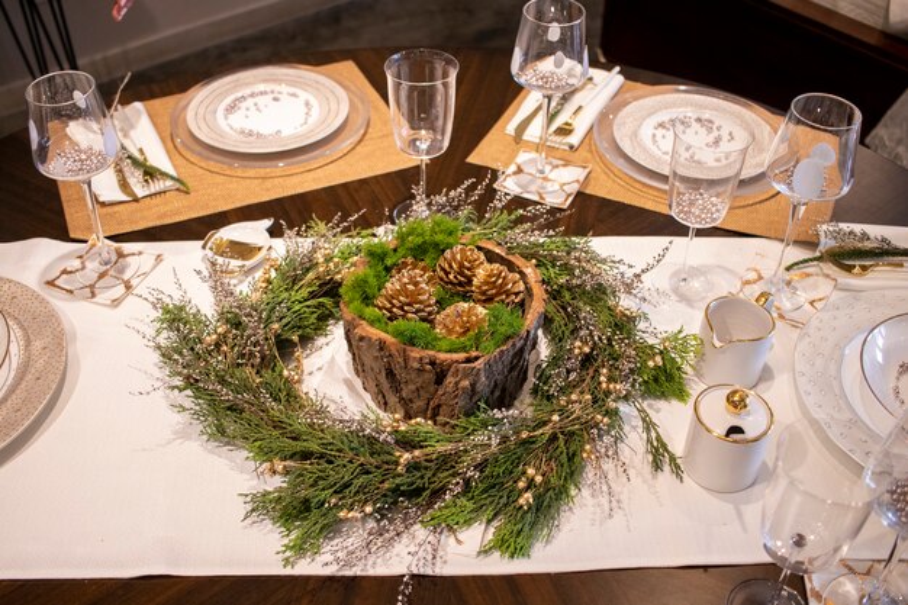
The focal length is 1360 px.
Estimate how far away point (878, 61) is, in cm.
215.2
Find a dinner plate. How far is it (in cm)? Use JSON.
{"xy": [277, 157], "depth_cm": 172.1}
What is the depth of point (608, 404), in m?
1.385
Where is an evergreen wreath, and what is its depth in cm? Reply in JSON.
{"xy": [419, 451], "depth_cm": 133.7}
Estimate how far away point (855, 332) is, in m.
1.460
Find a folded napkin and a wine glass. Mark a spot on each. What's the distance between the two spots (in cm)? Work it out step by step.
Folded napkin: pixel (569, 108), depth: about 178.4 cm
Wine glass: pixel (811, 169), depth: about 149.5 cm
Gap in the image plane: about 26.6 cm
Depth gap = 178.4 - 149.5 = 28.9 cm
Total distance = sqrt(gap in the image plane^2 + depth gap^2) = sqrt(26.6^2 + 28.9^2) = 39.3 cm
